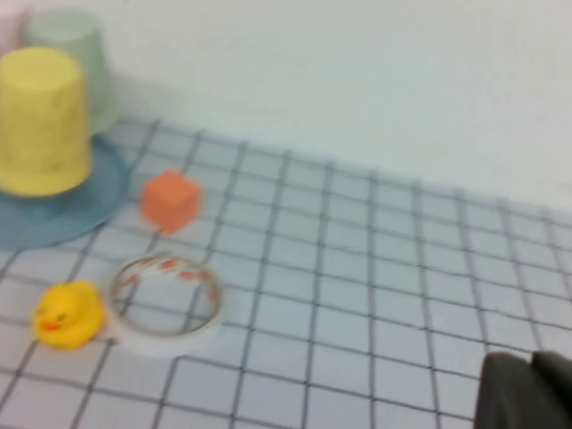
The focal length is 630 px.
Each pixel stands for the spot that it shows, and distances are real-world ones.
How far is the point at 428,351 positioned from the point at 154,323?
22.7cm

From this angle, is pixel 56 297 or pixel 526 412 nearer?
pixel 526 412

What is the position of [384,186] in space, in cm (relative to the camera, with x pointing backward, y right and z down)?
(-71.2, 10.9, -3.1)

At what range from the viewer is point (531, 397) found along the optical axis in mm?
95

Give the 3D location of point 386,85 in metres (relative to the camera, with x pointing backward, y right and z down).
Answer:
(-0.675, 0.105, -0.136)

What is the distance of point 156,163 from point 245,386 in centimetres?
28.0

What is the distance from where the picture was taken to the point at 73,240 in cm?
54.0

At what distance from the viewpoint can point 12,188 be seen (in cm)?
47.7

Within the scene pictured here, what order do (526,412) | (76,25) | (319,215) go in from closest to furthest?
(526,412) < (76,25) < (319,215)

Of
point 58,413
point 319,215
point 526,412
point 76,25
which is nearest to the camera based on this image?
point 526,412

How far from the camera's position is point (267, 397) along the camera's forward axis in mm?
460

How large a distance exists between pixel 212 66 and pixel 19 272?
302mm

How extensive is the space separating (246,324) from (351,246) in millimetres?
155

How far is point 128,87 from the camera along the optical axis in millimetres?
701

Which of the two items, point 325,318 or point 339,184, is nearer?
point 325,318

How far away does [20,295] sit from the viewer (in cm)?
48.2

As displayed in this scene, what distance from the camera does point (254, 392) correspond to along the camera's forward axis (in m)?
0.460

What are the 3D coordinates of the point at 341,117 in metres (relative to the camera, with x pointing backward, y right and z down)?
(-0.702, 0.061, -0.107)

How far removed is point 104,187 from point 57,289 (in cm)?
18.3

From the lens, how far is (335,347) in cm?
51.2

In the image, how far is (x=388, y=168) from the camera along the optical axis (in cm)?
73.5

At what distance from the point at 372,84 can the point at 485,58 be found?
113 mm

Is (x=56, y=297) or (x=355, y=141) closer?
(x=56, y=297)
